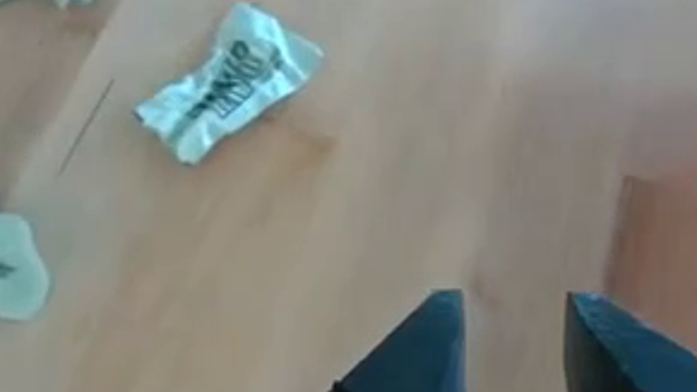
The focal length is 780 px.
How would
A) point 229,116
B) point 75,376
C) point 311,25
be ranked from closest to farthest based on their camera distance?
1. point 75,376
2. point 229,116
3. point 311,25

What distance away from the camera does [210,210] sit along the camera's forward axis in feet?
0.783

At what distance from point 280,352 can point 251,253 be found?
3.1 centimetres

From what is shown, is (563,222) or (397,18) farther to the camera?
(397,18)

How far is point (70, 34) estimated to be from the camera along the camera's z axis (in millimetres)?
271

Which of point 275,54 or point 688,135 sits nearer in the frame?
point 688,135

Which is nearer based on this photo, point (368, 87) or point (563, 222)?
point (563, 222)

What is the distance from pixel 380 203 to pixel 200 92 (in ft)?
0.215

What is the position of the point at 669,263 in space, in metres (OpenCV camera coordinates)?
(0.093, 0.019, 0.216)

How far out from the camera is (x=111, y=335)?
225mm

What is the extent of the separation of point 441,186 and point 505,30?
62 mm

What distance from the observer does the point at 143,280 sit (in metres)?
0.231

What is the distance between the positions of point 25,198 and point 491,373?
0.147 meters

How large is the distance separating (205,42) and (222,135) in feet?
0.134

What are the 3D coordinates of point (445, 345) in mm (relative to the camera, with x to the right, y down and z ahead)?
(11, 16, 85)

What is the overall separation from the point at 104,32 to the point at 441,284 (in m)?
0.141

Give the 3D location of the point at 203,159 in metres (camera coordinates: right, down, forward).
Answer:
(-0.043, -0.011, 0.246)

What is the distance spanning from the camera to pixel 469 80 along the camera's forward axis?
0.250 metres

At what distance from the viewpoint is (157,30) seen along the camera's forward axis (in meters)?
0.269

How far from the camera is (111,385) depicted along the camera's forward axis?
0.719 feet

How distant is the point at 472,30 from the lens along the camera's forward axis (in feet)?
0.846

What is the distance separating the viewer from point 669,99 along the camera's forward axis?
0.239 metres

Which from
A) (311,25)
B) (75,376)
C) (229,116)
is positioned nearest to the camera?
(75,376)
